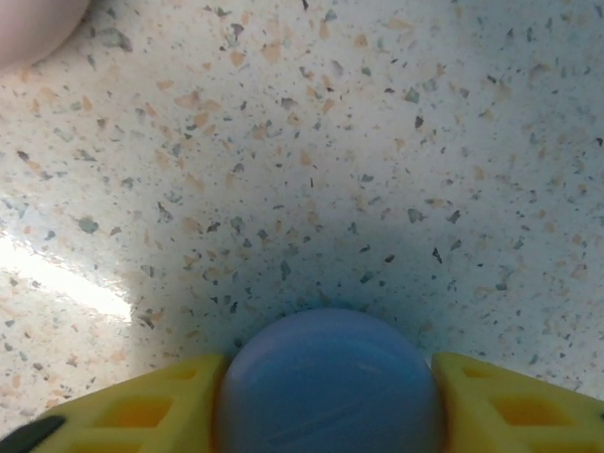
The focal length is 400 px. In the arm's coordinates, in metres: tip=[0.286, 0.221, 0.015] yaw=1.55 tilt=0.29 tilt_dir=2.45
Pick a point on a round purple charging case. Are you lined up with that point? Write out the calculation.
Round purple charging case: pixel (327, 368)
Where the gripper would land: (329, 373)
Offset right in the image ≈ -0.003 m
Offset up in the image ≈ 0.011 m
Image right, in the arm's axes = (cos(yaw), sin(yaw)) = (cos(1.55), sin(1.55)) = (0.021, 1.000)
Image up, in the arm's axes = (-sin(yaw), cos(yaw)) = (-1.000, 0.021)
Move = offset right × image right + offset up × image up = -0.003 × (0.021, 1.000) + 0.011 × (-1.000, 0.021) = (-0.011, -0.003) m
New position = tip + move = (0.286, 0.221) + (-0.011, -0.003) = (0.275, 0.218) m
Length of the move = √((-0.011)² + (-0.003)²) = 0.011 m
Lined up (within 0.02 m)? 0.011 < 0.02, so yes
